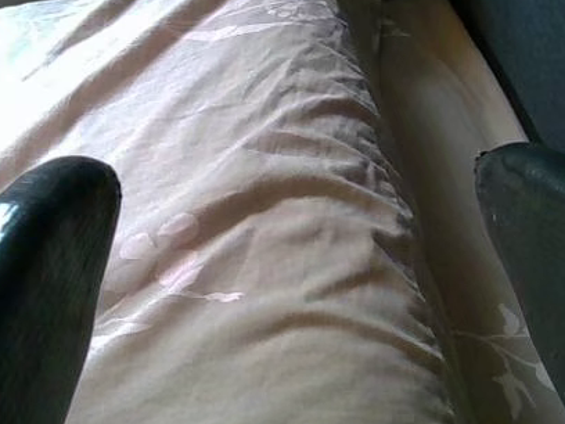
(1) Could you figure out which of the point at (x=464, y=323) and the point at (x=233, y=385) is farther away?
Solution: When the point at (x=464, y=323) and the point at (x=233, y=385) are compared by camera distance, the farther is the point at (x=464, y=323).
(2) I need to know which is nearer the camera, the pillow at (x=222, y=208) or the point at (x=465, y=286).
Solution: From the camera's viewpoint, the closer of the pillow at (x=222, y=208) and the point at (x=465, y=286) is the pillow at (x=222, y=208).
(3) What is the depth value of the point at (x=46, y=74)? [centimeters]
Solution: In this image, the depth of the point at (x=46, y=74) is roughly 43.5 cm.
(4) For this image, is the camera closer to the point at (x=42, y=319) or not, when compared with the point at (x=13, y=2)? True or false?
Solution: True
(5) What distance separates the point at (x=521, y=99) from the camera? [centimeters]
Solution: The point at (x=521, y=99) is at a depth of 46.5 cm.
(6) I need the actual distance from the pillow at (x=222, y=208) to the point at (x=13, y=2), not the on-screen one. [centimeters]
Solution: Between the pillow at (x=222, y=208) and the point at (x=13, y=2), the distance is 52.9 cm.
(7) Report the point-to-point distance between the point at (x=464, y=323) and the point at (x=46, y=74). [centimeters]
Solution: Measured in 3D, the distance from the point at (x=464, y=323) to the point at (x=46, y=74) is 36.1 cm.
